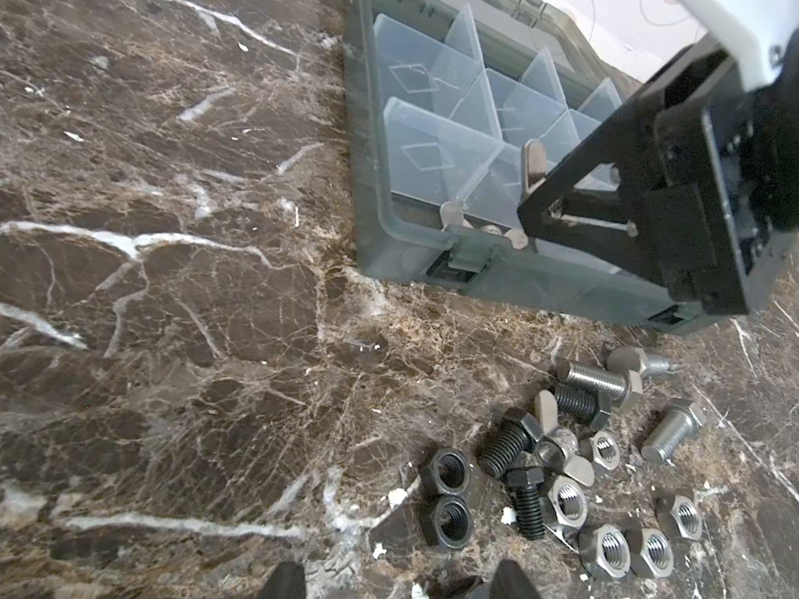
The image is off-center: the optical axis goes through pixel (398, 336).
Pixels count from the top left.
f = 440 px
From the spot where the gripper fingertips meet, where is the black hex-head screw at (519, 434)? I want three numbers in centimetres, along the camera axes x right, y down, z forward.
=> (6.4, -0.4, 13.1)
